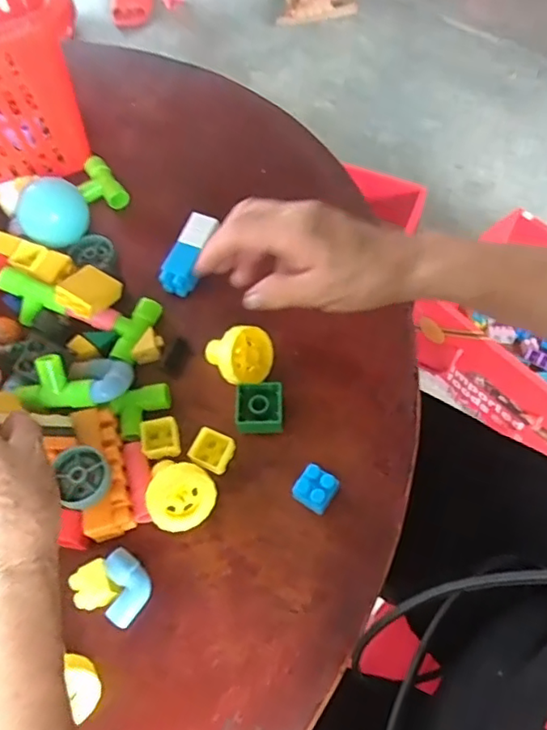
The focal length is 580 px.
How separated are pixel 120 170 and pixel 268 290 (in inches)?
11.96

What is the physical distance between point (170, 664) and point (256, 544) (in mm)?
88

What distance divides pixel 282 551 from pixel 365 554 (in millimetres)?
54

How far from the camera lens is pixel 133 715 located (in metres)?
0.34

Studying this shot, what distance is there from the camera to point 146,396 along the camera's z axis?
43.0 centimetres

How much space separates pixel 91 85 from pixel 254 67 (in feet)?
3.96

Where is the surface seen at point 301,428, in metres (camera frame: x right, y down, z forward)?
(0.020, 0.046, 0.423)

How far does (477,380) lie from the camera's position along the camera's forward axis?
36.40 inches

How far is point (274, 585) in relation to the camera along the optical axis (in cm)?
37.4

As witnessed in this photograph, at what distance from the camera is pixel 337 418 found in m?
0.42

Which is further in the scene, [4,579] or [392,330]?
[392,330]

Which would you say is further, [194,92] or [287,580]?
[194,92]

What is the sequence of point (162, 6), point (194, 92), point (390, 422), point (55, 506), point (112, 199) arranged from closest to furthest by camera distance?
point (55, 506), point (390, 422), point (112, 199), point (194, 92), point (162, 6)

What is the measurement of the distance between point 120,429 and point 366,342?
19.5cm

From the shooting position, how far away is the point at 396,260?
0.35 m

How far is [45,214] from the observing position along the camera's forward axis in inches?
19.85

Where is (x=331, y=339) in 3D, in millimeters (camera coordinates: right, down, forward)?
(45, -20, 450)

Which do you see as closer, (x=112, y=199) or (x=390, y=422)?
(x=390, y=422)

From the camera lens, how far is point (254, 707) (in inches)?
13.47

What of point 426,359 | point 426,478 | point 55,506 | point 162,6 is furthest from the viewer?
point 162,6

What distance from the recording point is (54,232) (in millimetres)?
509

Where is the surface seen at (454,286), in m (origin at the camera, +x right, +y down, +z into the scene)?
(0.105, -0.046, 0.340)

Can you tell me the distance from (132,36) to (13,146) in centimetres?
168.2
